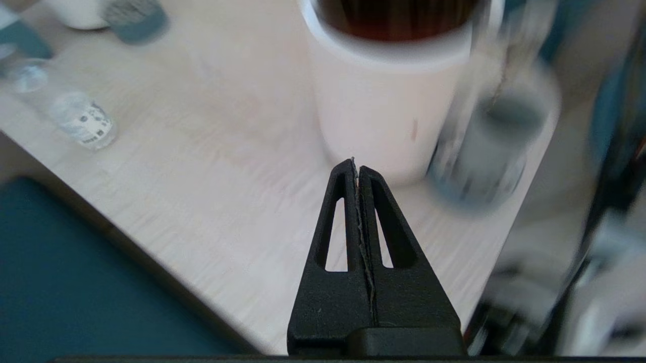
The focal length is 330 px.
[request] Who's farther from the camera here, the spot at x=272, y=271 or the spot at x=123, y=273?
[reply] spot at x=123, y=273
[request] Is the spot at x=543, y=219 or the spot at x=453, y=62 the nearer one?
[reply] spot at x=453, y=62
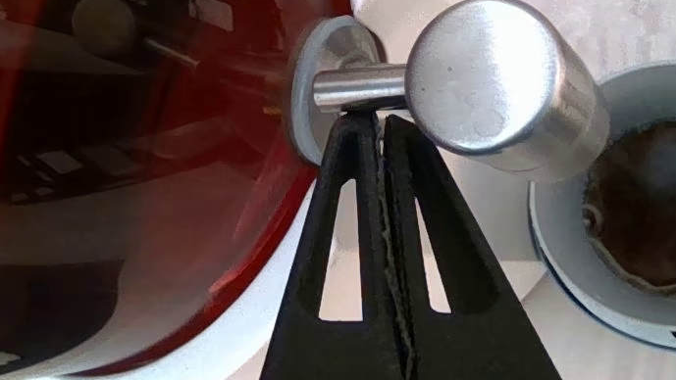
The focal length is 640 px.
[request] Who's farther from the camera here, the spot at x=423, y=125 or the spot at x=266, y=137?
[reply] spot at x=266, y=137
[request] Is the spot at x=248, y=347 or the spot at x=130, y=215 the nearer one?
[reply] spot at x=130, y=215
